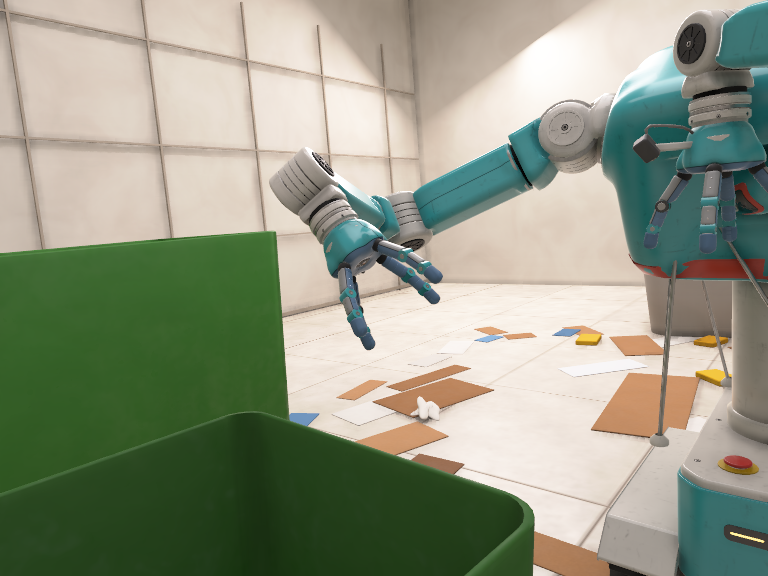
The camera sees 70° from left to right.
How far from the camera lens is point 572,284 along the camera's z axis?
415.8 centimetres

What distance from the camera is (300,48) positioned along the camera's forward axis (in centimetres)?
379.4

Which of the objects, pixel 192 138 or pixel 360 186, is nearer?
pixel 192 138

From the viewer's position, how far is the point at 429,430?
1565 mm

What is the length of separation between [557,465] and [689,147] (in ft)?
2.972

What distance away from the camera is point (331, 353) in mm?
2598

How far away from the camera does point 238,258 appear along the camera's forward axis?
1238 millimetres

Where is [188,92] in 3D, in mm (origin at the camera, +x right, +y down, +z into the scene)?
(-1124, -1124, 3154)

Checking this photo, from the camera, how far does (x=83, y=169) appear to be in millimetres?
2727

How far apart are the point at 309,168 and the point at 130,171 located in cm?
259.3

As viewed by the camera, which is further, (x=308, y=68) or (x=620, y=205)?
(x=308, y=68)

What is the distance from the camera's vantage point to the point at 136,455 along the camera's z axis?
61.3 cm

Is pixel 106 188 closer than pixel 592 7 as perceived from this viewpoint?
Yes

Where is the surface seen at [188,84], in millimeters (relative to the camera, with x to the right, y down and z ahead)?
(-1123, -1169, 3153)

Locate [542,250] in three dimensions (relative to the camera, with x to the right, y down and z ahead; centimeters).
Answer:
(123.3, -29.2, 427.1)

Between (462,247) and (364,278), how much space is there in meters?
0.951

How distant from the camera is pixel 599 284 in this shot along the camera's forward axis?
158.65 inches

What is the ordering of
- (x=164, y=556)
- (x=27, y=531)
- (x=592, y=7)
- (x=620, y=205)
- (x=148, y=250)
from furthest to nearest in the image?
(x=592, y=7) > (x=148, y=250) > (x=620, y=205) > (x=164, y=556) > (x=27, y=531)

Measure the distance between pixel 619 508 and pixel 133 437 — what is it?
2.905 ft

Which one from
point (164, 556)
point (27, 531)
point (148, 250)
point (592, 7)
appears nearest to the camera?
point (27, 531)

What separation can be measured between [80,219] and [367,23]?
2735mm

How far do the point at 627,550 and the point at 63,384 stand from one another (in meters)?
0.962

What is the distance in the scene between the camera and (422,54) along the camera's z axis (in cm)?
469.8
